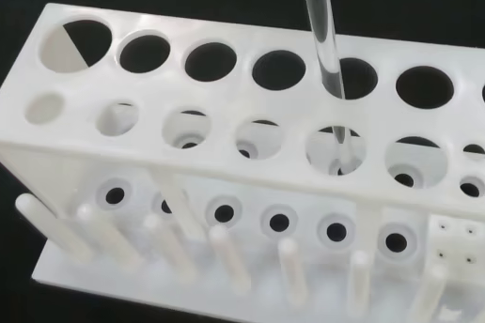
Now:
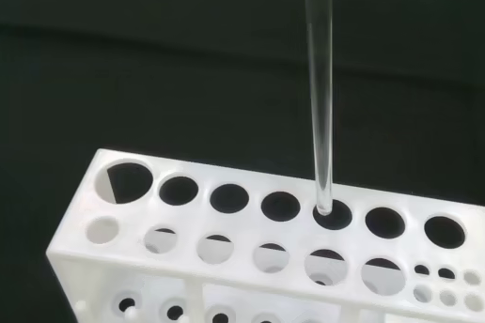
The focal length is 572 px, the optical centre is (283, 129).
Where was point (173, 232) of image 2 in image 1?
[135, 108]
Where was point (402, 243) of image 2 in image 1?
[448, 115]
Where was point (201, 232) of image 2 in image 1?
[171, 107]
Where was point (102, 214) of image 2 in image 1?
[46, 88]
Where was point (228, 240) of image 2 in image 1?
[207, 117]
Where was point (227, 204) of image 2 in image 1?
[211, 70]
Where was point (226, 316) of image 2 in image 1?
[230, 209]
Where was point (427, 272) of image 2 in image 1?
[482, 155]
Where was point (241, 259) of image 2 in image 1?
[220, 142]
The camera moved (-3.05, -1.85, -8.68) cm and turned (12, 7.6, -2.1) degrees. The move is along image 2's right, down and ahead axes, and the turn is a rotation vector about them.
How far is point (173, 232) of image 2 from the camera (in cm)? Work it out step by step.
Same point in image 1: (135, 108)
Lens distortion: small
Corrected for the turn = (135, 108) rotated by (-12, -7.6, 2.1) degrees = (46, 224)
Shift in x = 46 - 173 = -127 px
Pixels from centre = 46 - 283 = -237 px
Depth = (focal length × move right - pixels from centre × move ahead) / shift = (572 × (-3.05) - (-237) × (-8.68)) / (-127) = (-1744.6 - 2057.16) / (-127) = -3801.76 / (-127) = 29.9 cm
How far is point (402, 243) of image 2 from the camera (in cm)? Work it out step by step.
Same point in image 1: (448, 115)
Lens distortion: small
Corrected for the turn = (448, 115) rotated by (-12, -7.6, 2.1) degrees = (369, 239)
Shift in x = 369 - 402 = -33 px
Pixels from centre = 369 - 283 = 86 px
Depth = (focal length × move right - pixels from centre × move ahead) / shift = (572 × (-3.05) - 86 × (-8.68)) / (-33) = (-1744.6 - (-746.48)) / (-33) = -998.12 / (-33) = 30.2 cm
